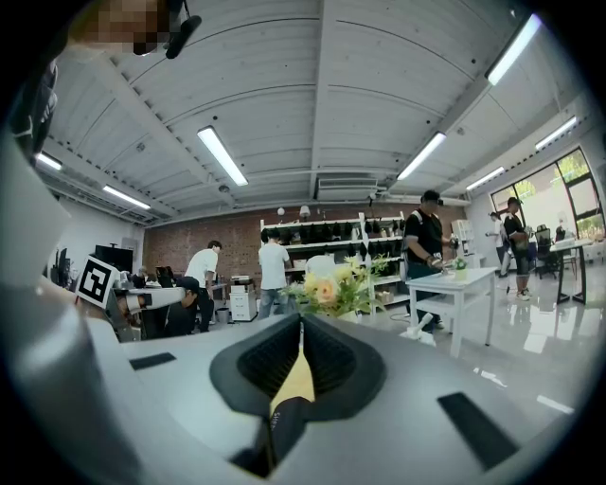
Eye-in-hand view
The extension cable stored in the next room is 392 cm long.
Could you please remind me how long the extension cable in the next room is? 392 cm
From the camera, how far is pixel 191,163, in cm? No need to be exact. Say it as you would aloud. one hundred eighty-seven centimetres
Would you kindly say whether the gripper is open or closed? The gripper looks closed, with the tips of its dark fingers together.
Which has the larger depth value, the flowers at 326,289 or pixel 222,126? pixel 222,126
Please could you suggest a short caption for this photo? A robot's view of a busy workroom with flowers
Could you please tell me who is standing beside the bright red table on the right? The table is white, with someone in dark clothes beside it.
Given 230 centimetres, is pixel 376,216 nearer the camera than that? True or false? false
